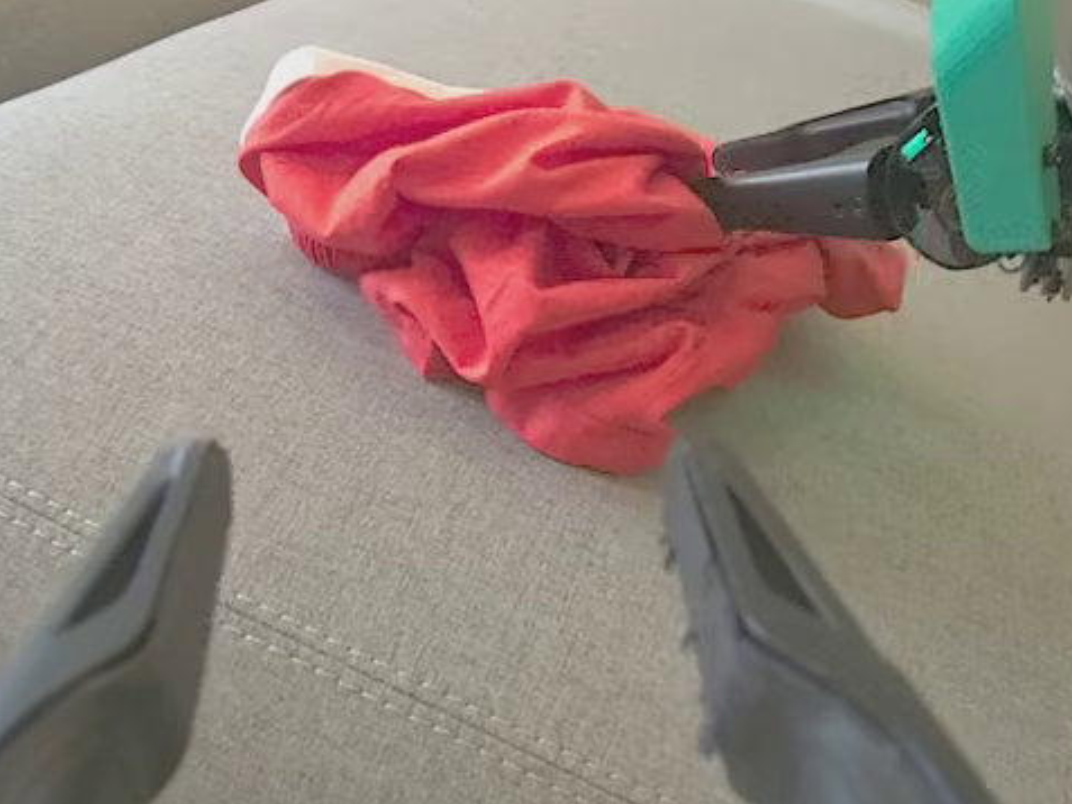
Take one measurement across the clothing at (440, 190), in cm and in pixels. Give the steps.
Actual size: about 16.9 cm
Edge pixels: (268, 92), (754, 369)
Size in pixels = sqrt((754 - 268)^2 + (369 - 92)^2) = 559 px
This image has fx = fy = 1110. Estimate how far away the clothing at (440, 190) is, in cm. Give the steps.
Distance from the camera = focal length * actual size / size in pixels = 1110 * 16.9 / 559 = 33.6 cm
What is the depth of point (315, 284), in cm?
37.0
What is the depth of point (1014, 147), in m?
0.247
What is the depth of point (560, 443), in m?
0.326
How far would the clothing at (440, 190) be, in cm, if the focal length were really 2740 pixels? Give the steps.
Distance from the camera = focal length * actual size / size in pixels = 2740 * 16.9 / 559 = 82.8 cm
